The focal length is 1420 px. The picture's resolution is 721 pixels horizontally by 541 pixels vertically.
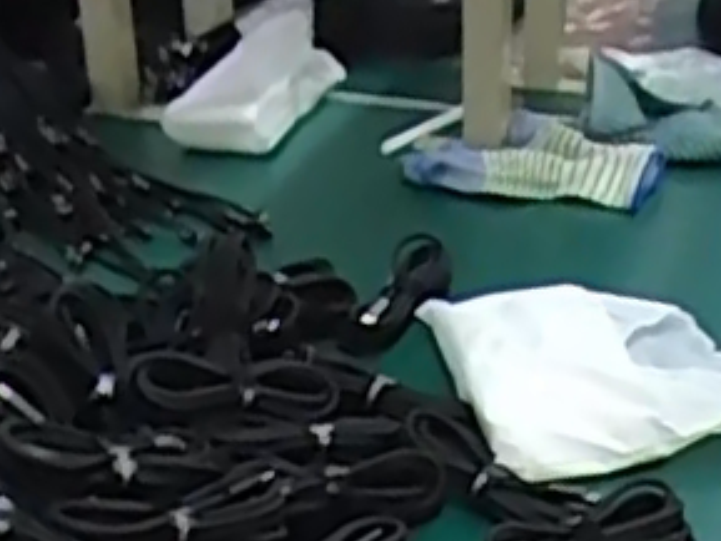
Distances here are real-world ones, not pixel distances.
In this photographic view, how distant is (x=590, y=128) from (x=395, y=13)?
23.2cm

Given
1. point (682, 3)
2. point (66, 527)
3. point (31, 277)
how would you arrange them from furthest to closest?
1. point (682, 3)
2. point (31, 277)
3. point (66, 527)

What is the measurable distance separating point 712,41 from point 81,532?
0.866 metres

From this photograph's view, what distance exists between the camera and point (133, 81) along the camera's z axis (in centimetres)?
119.8

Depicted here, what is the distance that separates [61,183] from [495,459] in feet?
1.524

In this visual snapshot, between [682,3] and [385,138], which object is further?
[682,3]

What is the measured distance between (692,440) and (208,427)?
9.78 inches

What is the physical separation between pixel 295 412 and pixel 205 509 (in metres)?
0.107

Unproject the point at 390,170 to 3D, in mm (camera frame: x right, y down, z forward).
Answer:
(23, -78, 1107)

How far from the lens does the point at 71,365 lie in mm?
671

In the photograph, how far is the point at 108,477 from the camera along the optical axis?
58.4cm

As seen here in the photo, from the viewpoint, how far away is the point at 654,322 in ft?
2.794

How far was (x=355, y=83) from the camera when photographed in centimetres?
121.3

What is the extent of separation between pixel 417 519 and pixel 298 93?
1.867ft

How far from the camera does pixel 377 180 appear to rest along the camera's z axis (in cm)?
112.3

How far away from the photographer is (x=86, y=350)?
0.679 metres

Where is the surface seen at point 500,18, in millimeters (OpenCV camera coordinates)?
(108, -194, 1095)

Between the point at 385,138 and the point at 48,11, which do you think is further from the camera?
the point at 48,11

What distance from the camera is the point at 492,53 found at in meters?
1.116

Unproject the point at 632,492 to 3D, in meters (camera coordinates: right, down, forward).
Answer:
(0.128, 0.104, 0.657)

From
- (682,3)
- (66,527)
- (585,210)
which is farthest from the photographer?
(682,3)

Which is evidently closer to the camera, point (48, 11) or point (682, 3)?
point (48, 11)

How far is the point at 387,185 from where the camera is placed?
1.110m
